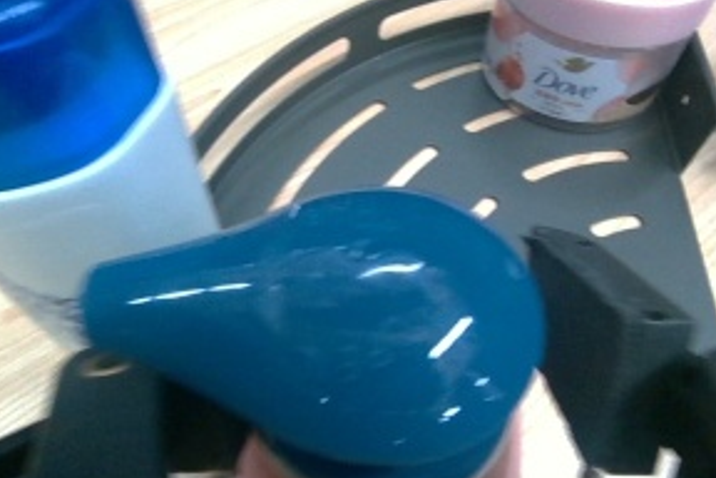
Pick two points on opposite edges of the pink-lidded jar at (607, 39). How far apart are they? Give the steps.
Actual span ≈ 9.0 cm
Edge pixels: (486, 39), (687, 39)
Span in the image = 687 - 486 = 201 px
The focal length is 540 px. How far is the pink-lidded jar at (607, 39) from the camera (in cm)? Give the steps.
Depth = focal length · actual span / span in the image = 540 · 9.0 / 201 = 24.2 cm
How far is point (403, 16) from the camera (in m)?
0.330
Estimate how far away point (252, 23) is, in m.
0.326
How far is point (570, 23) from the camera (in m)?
0.231
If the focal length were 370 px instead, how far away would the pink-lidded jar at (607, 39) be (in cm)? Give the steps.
Depth = focal length · actual span / span in the image = 370 · 9.0 / 201 = 16.6 cm
